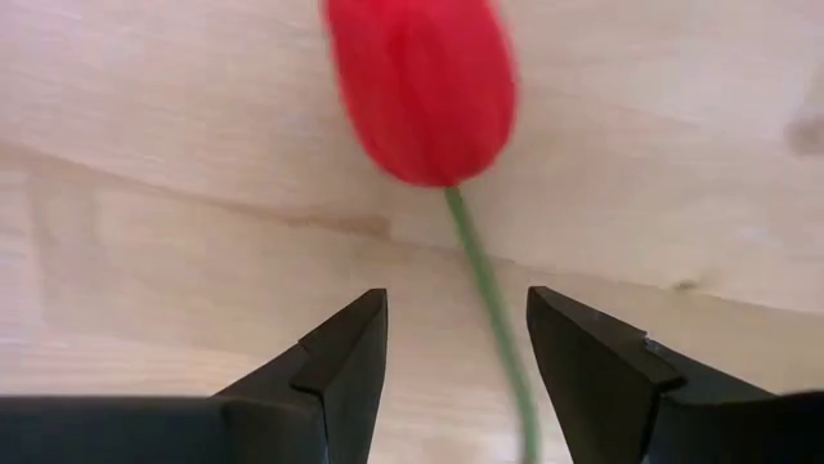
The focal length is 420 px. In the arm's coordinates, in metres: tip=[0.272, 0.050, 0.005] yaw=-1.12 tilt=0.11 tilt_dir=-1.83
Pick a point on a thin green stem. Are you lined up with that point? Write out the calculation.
Thin green stem: at (468, 232)
Where the gripper would land: (444, 275)
Gap right in the image ≈ 0.007 m
Gap up in the image ≈ 0.014 m
Image right, in the arm's axes = (cos(yaw), sin(yaw)) = (cos(-1.12), sin(-1.12)) = (0.436, -0.900)
Image up, in the arm's axes = (-sin(yaw), cos(yaw)) = (0.900, 0.436)
Move = gap right × image right + gap up × image up = 0.007 × (0.436, -0.900) + 0.014 × (0.900, 0.436) = (0.016, 0.000) m
Target = tip + move = (0.272, 0.050) + (0.016, 0.000) = (0.288, 0.050) m
Distance to move = √(0.016² + 0.000²) = 0.016 m
Lined up (within 0.02 m)? 0.016 < 0.02, so yes
